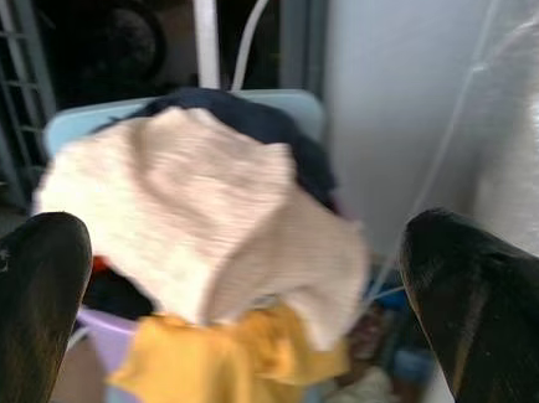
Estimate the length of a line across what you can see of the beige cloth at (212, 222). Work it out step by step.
Actual size ≈ 28.2 cm
Edges: (56, 156), (362, 286)
Apparent size = √((362 − 56)² + (286 − 156)²) = 332 px
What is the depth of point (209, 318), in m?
0.358
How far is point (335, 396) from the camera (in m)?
0.984
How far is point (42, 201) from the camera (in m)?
0.434
